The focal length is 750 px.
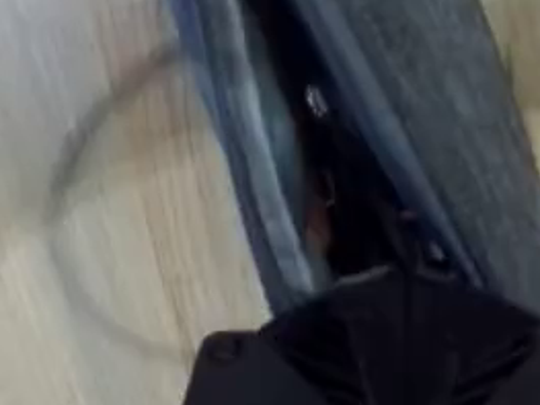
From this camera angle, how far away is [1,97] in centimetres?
27.7

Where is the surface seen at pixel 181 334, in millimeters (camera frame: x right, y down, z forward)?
(-33, 50, 293)

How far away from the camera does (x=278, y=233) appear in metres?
0.193

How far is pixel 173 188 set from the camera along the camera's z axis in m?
0.278

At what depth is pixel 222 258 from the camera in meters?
0.283

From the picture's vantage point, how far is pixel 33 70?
273 mm

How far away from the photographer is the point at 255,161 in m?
0.193

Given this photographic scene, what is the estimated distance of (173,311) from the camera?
29.1 centimetres

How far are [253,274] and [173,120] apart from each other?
0.062m

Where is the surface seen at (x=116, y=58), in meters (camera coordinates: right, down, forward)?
(-0.050, -0.048, 0.268)

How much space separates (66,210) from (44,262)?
0.022 m

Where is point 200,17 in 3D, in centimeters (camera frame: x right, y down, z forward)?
(-1.6, -4.5, 19.2)

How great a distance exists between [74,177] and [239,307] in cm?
7.4

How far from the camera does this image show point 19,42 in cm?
27.1

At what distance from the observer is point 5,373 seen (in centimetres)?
30.6

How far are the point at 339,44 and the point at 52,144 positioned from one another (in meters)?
0.132
